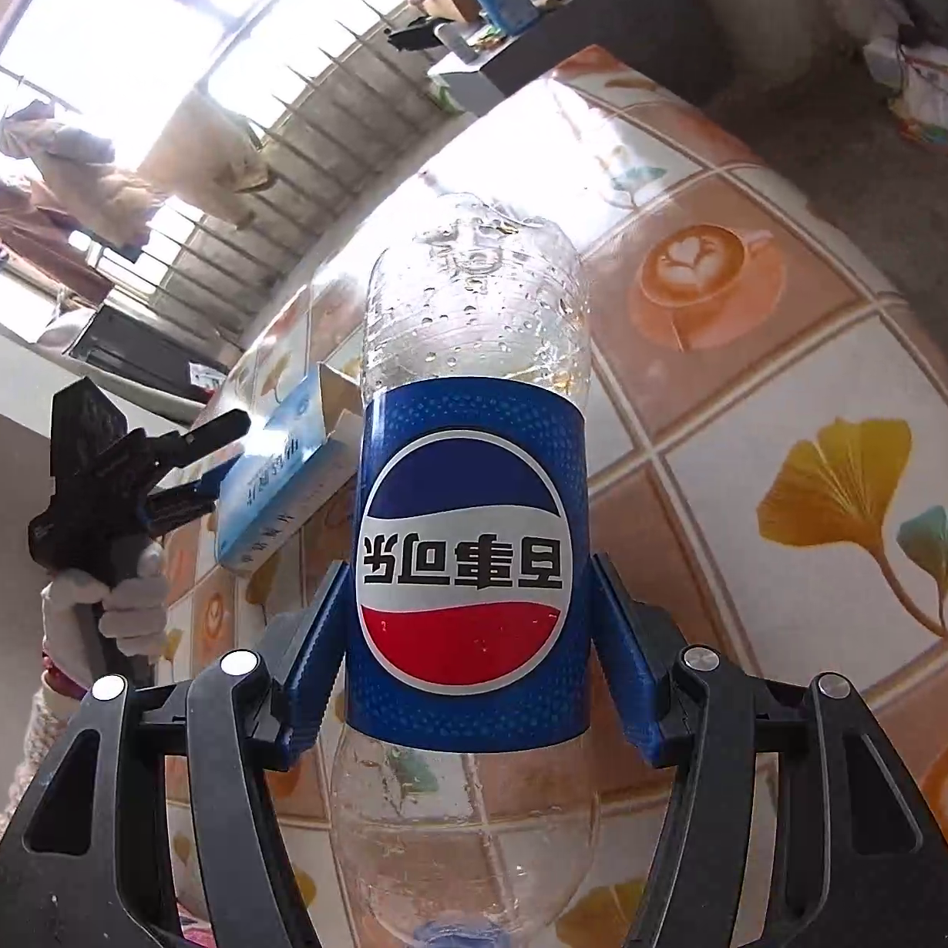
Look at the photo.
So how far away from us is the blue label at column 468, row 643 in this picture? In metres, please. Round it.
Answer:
0.08m
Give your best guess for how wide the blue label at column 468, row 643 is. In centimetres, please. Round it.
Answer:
5cm
